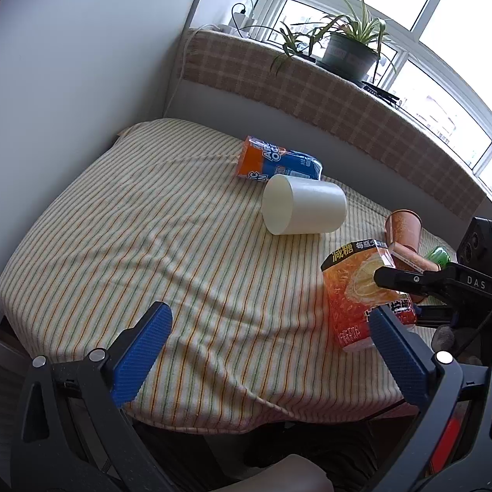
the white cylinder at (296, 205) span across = 6.6 cm
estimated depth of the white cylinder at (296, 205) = 25.5 cm
